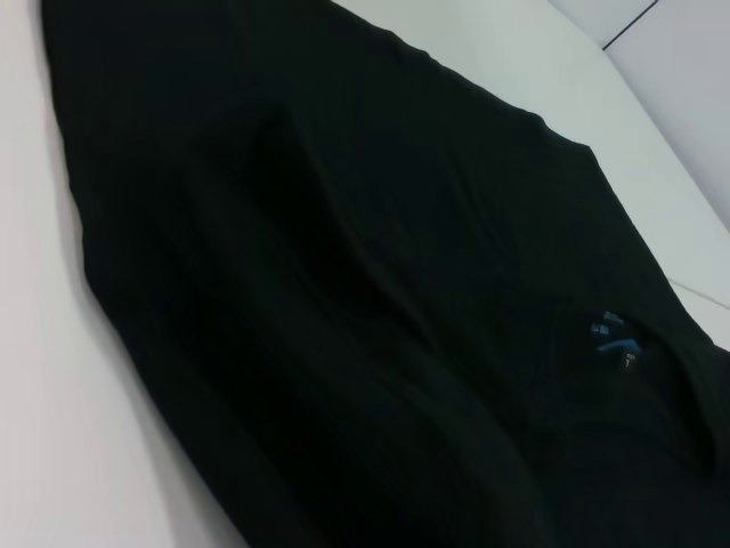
camera-to-label at [610, 336] distance	42.9 centimeters
pixel [556, 416] depth from viewpoint	32.8 centimeters
farthest of pixel [622, 273] and pixel [267, 91]	Pixel [622, 273]
nearer the camera, pixel [708, 98] or pixel [53, 50]	Pixel [53, 50]
farther target (pixel [357, 353], pixel [518, 70])	Pixel [518, 70]
